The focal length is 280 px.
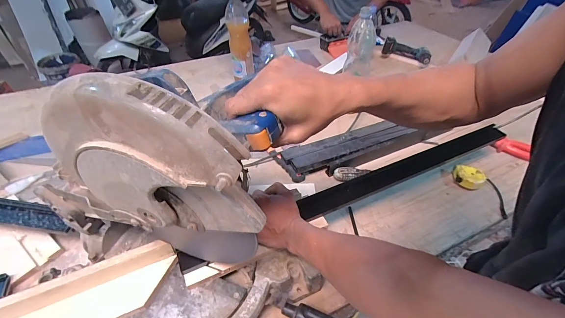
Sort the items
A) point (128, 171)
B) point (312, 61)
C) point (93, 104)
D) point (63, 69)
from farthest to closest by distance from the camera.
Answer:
1. point (63, 69)
2. point (312, 61)
3. point (128, 171)
4. point (93, 104)

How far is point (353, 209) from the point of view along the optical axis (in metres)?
0.68

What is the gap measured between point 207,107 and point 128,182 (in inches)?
5.02

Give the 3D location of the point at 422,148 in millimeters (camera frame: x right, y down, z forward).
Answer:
(416, -31, 825)

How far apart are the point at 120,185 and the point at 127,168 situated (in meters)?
0.04

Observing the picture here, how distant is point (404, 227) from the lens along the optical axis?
2.102 ft

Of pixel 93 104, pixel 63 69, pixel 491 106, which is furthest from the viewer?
pixel 63 69

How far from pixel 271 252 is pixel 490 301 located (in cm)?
38.7

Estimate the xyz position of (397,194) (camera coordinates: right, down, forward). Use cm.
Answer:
(29.5, 9.0, 70.9)

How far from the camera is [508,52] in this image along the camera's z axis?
0.34 meters

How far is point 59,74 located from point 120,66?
406mm

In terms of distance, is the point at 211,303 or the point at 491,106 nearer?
the point at 491,106

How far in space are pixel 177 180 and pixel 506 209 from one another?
76.5 cm

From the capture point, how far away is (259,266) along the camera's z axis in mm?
509

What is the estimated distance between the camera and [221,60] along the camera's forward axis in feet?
4.13

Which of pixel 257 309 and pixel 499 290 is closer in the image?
pixel 499 290

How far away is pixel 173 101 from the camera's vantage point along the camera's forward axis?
0.24 metres

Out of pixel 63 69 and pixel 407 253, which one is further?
pixel 63 69

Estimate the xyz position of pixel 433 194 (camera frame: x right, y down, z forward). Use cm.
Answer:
(38.9, 9.1, 71.1)

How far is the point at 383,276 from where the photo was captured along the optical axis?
0.28 metres

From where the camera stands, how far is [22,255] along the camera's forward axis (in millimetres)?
579

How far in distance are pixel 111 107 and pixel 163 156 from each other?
0.06m

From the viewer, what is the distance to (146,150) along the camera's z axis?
0.26 metres
